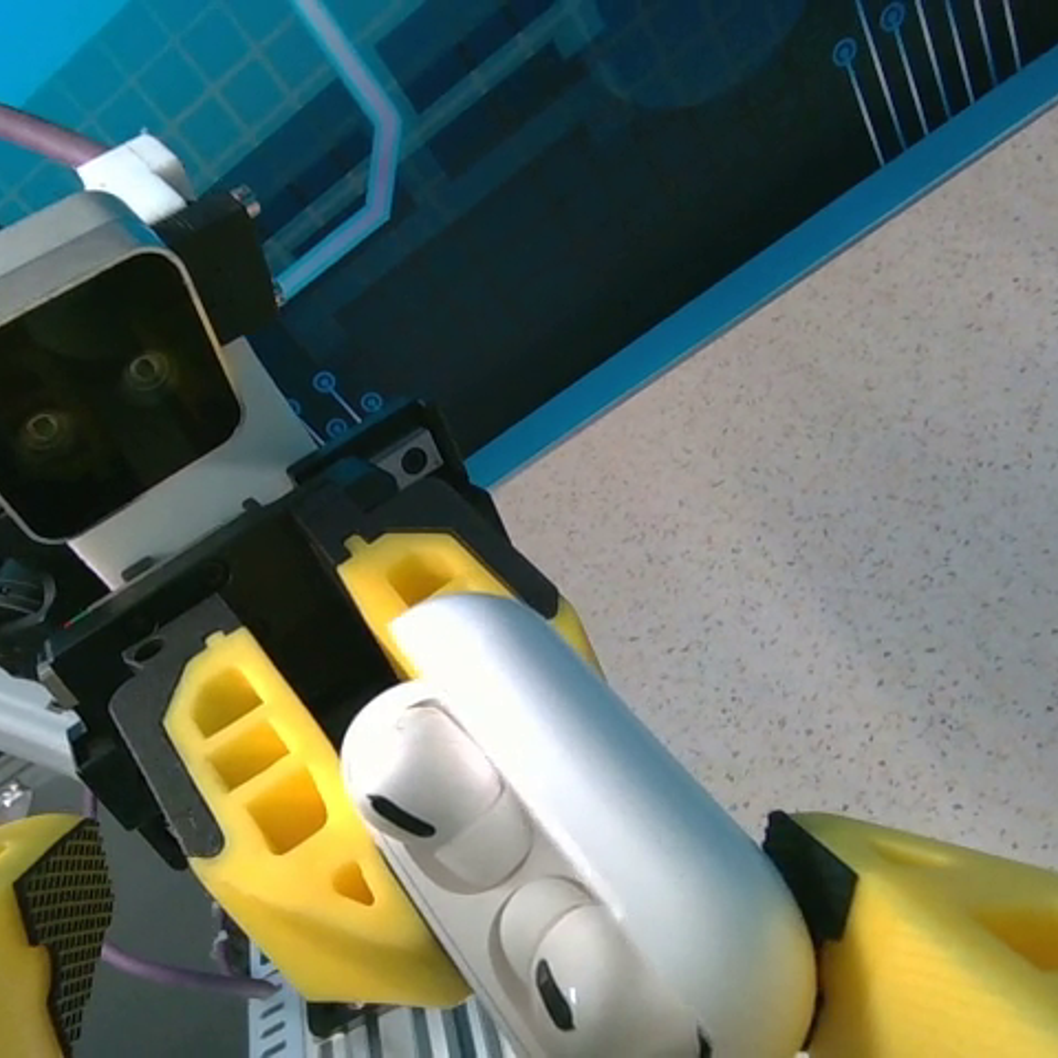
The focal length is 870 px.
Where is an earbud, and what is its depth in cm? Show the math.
Position in the image: (422, 783)
Edges: (380, 737), (504, 880)
Apparent size = √((504 - 380)² + (880 - 737)²) = 189 px
True size ≈ 2.1 cm
Depth = focal length · true size / apparent size = 870 · 2.1 / 189 = 9.7 cm
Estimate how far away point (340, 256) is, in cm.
64.4
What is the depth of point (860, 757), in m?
0.395
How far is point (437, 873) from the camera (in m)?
0.101
